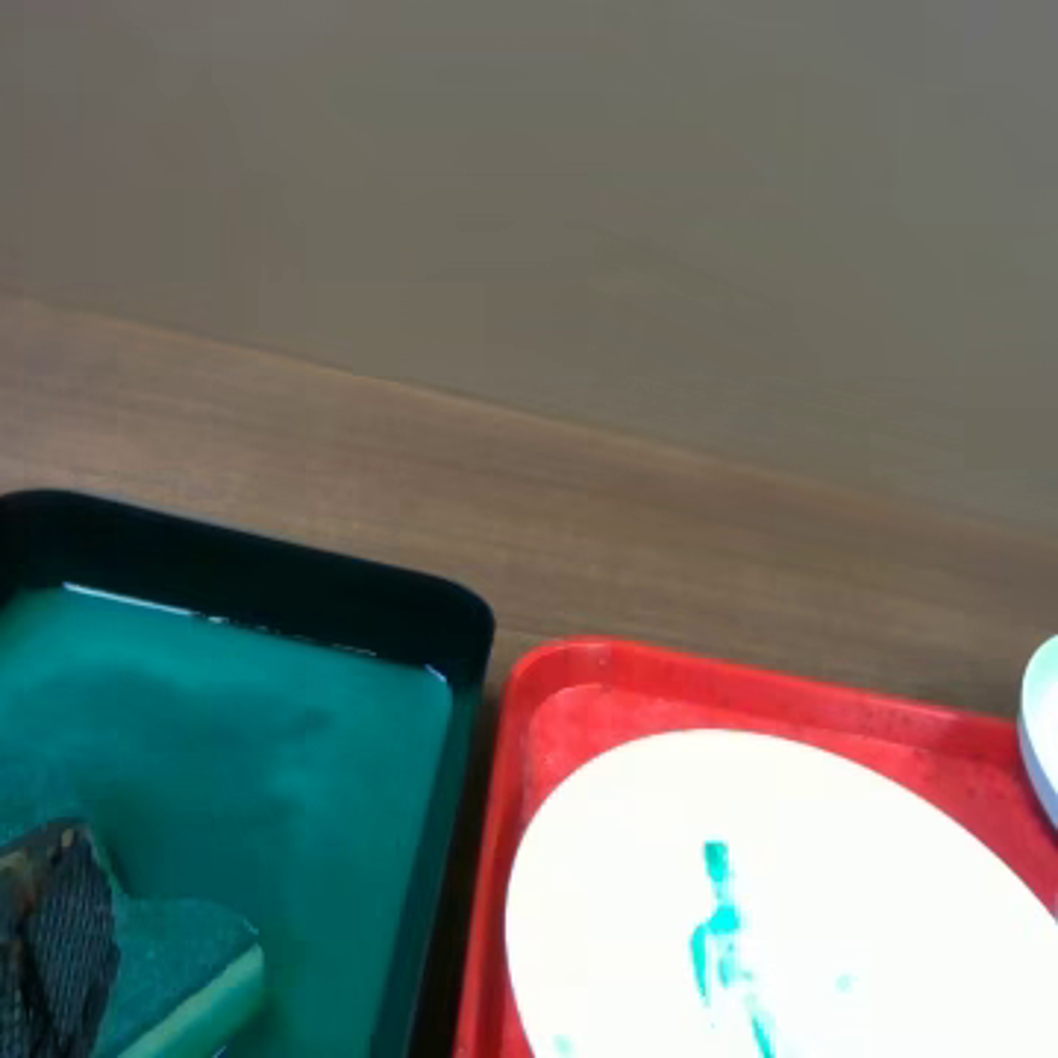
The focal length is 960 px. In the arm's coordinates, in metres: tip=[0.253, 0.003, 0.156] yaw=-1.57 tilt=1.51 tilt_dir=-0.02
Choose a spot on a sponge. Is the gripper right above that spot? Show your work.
Sponge: pixel (177, 947)
Spot straight below the gripper: below the picture
Gap right in the picture ≈ -0.065 m
Gap up in the picture ≈ 0.082 m
Picture right, in the arm's axes = (cos(yaw), sin(yaw)) = (cos(-1.57), sin(-1.57)) = (0.001, -1.000)
Picture up, in the arm's axes = (-sin(yaw), cos(yaw)) = (1.000, 0.001)
Move = gap right · picture right + gap up · picture up = -0.065 · (0.001, -1.000) + 0.082 · (1.000, 0.001) = (0.082, 0.065) m
Target = tip + move = (0.253, 0.003) + (0.082, 0.065) = (0.335, 0.068) m
Distance to move = √(0.082² + 0.065²) = 0.105 m
Lined up (within 0.02 m)? 0.105 ≥ 0.02, so no
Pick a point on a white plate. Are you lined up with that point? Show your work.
White plate: pixel (827, 853)
Spot straight below the gripper: below the picture
Gap right in the picture ≈ 0.129 m
Gap up in the picture ≈ 0.171 m
Picture right, in the arm's axes = (cos(yaw), sin(yaw)) = (cos(-1.57), sin(-1.57)) = (0.001, -1.000)
Picture up, in the arm's axes = (-sin(yaw), cos(yaw)) = (1.000, 0.001)
Move = gap right · picture right + gap up · picture up = 0.129 · (0.001, -1.000) + 0.171 · (1.000, 0.001) = (0.171, -0.129) m
Target = tip + move = (0.253, 0.003) + (0.171, -0.129) = (0.424, -0.126) m
Distance to move = √(0.171² + (-0.129)²) = 0.214 m
Lined up (within 0.02 m)? 0.214 ≥ 0.02, so no
